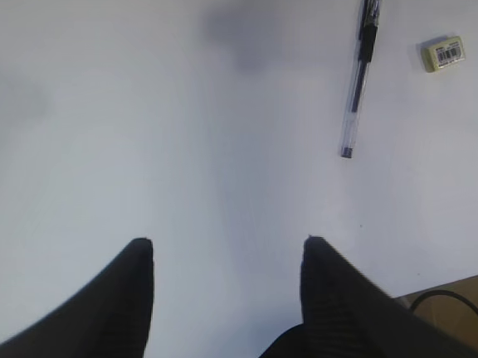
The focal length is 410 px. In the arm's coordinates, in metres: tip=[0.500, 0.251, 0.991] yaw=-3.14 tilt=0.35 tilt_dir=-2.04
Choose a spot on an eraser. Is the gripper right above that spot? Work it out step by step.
Eraser: at (442, 53)
Going straight down, the gripper lands at: (181, 182)
Gap right in the image ≈ 0.225 m
Gap up in the image ≈ 0.113 m
Image right, in the arm's axes = (cos(yaw), sin(yaw)) = (cos(-3.14), sin(-3.14)) = (-1.000, -0.002)
Image up, in the arm's axes = (-sin(yaw), cos(yaw)) = (0.002, -1.000)
Move = gap right · image right + gap up · image up = 0.225 · (-1.000, -0.002) + 0.113 · (0.002, -1.000) = (-0.225, -0.113) m
Goal = tip + move = (0.500, 0.251) + (-0.225, -0.113) = (0.275, 0.138) m
Distance to move = √((-0.225)² + (-0.113)²) = 0.252 m
Lined up (within 0.02 m)? 0.252 ≥ 0.02, so no
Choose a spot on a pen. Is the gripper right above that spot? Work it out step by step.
Pen: at (361, 70)
Going straight down, the gripper lands at: (181, 182)
Gap right in the image ≈ 0.154 m
Gap up in the image ≈ 0.097 m
Image right, in the arm's axes = (cos(yaw), sin(yaw)) = (cos(-3.14), sin(-3.14)) = (-1.000, -0.002)
Image up, in the arm's axes = (-sin(yaw), cos(yaw)) = (0.002, -1.000)
Move = gap right · image right + gap up · image up = 0.154 · (-1.000, -0.002) + 0.097 · (0.002, -1.000) = (-0.154, -0.097) m
Goal = tip + move = (0.500, 0.251) + (-0.154, -0.097) = (0.346, 0.154) m
Distance to move = √((-0.154)² + (-0.097)²) = 0.182 m
Lined up (within 0.02 m)? 0.182 ≥ 0.02, so no
